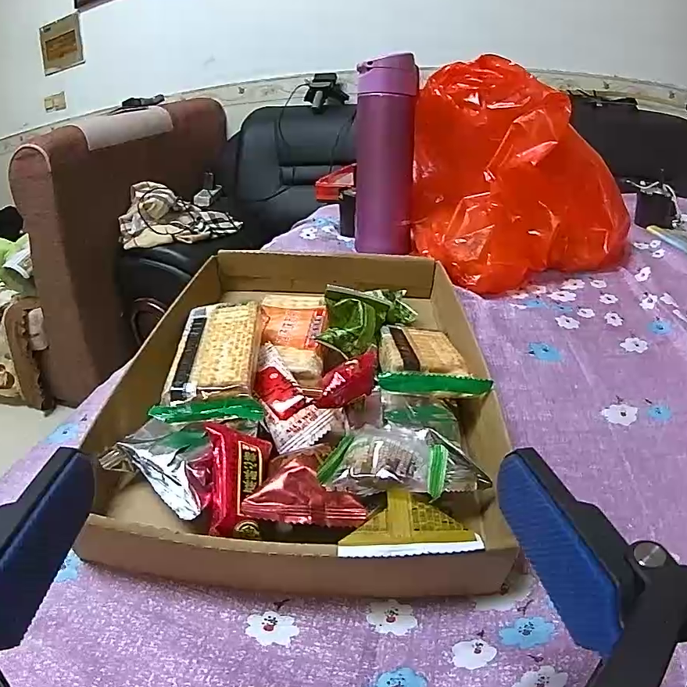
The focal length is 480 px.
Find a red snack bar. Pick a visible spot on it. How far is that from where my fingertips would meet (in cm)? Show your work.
Where the fingertips would meet: at (296, 434), depth ≈ 13.1 cm
Red snack bar: at (344, 384), depth ≈ 24.6 cm
Ahead = object depth - fingertip depth = 24.6 - 13.1 = 11.5 cm
Right of the fingertips ≈ 2.5 cm
Down from the fingertips ≈ 0.4 cm
Distance = √(ahead² + right² + down²) = √(11.5² + 2.5² + 0.4²) = 11.8 cm
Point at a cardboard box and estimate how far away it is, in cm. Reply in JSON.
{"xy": [131, 533], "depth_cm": 17.0}
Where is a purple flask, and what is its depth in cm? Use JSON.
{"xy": [387, 81], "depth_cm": 45.3}
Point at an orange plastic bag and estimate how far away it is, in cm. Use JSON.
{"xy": [509, 194], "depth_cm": 40.7}
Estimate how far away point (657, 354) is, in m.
0.302
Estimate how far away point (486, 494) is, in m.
0.210
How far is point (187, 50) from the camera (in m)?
1.862
